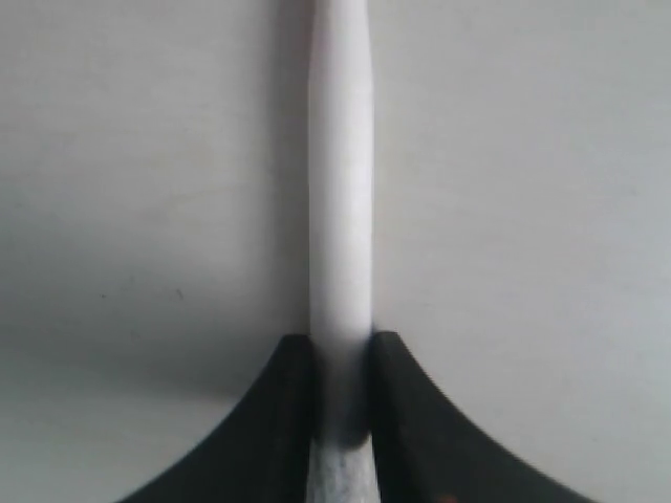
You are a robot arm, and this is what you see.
The scene depth at pixel <620, 127> is 5 inches.
Taking depth into account, pixel <372, 390> and pixel <552, 278> are 2 inches apart.
For pixel <406, 464> versus pixel <602, 204>, the deeper object is pixel <602, 204>.
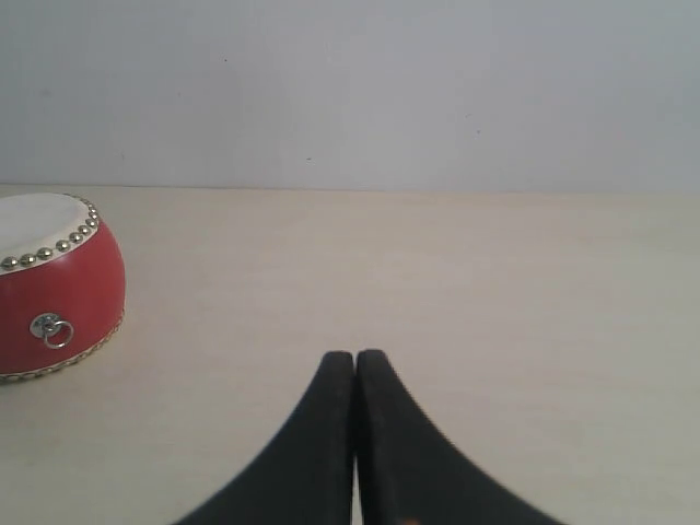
The scene depth at pixel <421, 48> is 24 inches.
Taking depth into account, pixel <300, 211> and pixel <323, 247> are 4 inches apart.
For pixel <597, 359> versus pixel <83, 497>, the deeper object is pixel <597, 359>.
